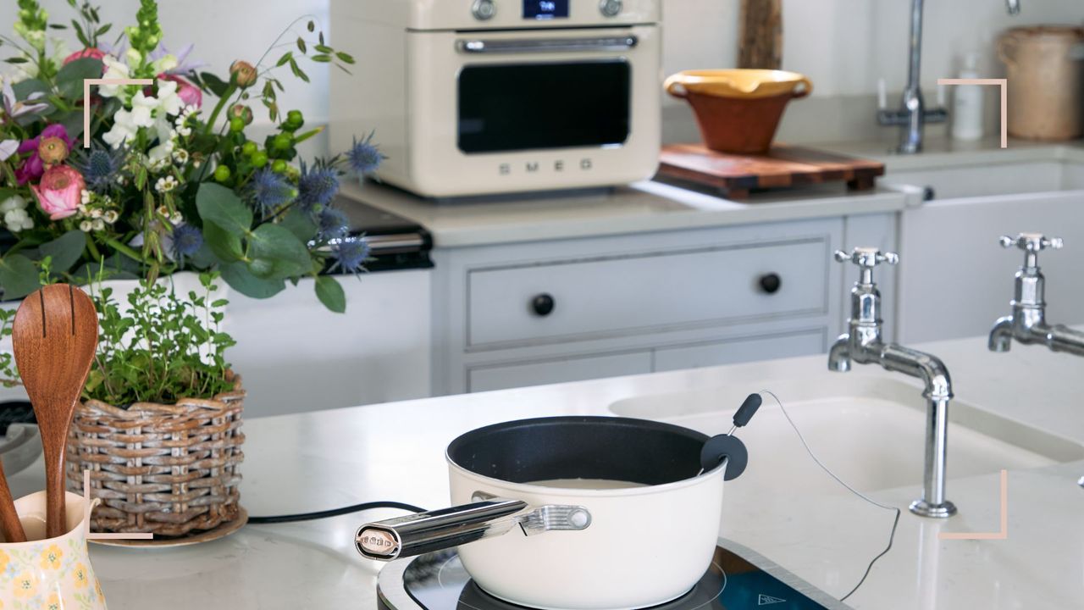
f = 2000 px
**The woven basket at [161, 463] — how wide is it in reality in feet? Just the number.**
0.5

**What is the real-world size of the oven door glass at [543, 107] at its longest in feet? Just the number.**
0.9

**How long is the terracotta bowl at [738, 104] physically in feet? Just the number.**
0.8

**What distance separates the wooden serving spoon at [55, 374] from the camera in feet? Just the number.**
4.6

